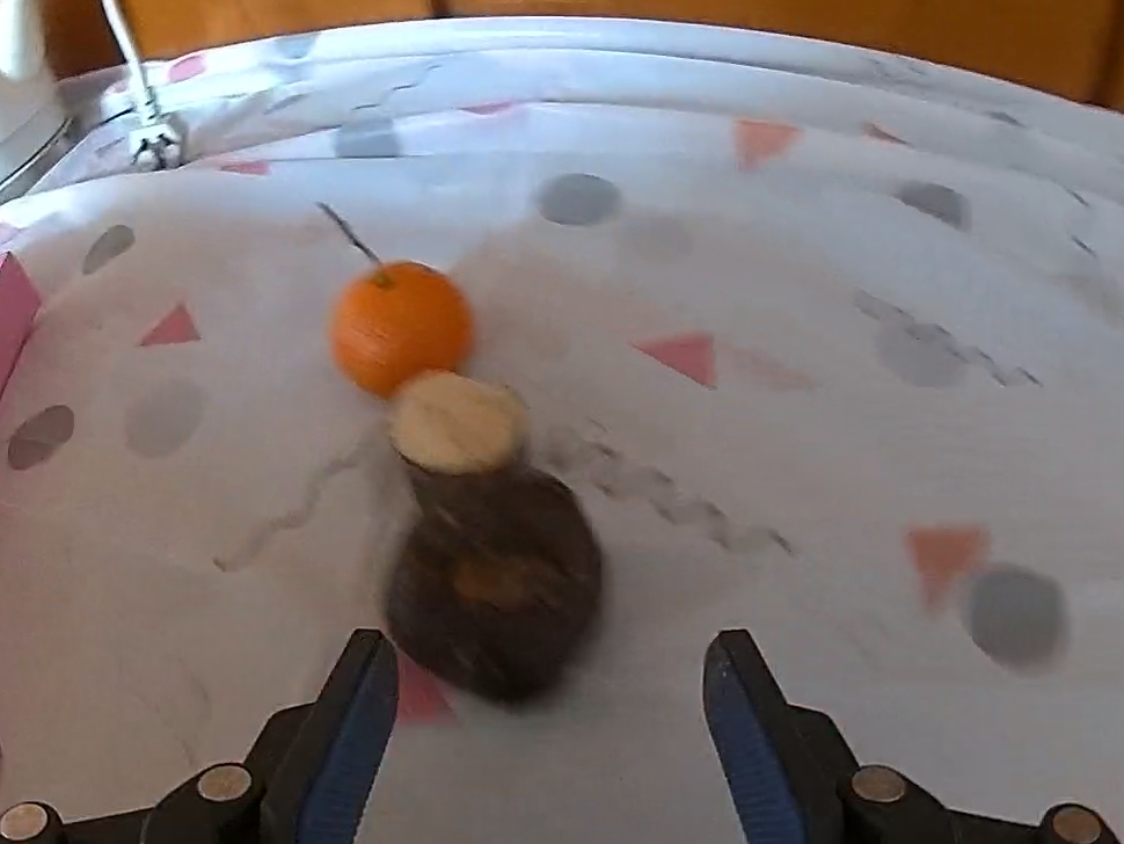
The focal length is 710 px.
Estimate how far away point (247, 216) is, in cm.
26.7
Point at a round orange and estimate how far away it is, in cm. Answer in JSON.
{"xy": [400, 322], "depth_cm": 18.7}
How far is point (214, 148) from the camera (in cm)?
32.9
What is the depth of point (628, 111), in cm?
25.0
